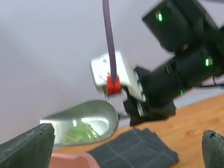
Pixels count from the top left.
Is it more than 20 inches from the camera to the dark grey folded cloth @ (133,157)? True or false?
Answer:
true
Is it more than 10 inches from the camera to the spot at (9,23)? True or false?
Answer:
true
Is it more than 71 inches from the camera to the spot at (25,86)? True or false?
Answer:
false
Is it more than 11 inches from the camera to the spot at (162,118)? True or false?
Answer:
true
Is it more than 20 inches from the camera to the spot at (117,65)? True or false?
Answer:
false
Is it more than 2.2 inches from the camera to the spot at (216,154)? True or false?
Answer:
true
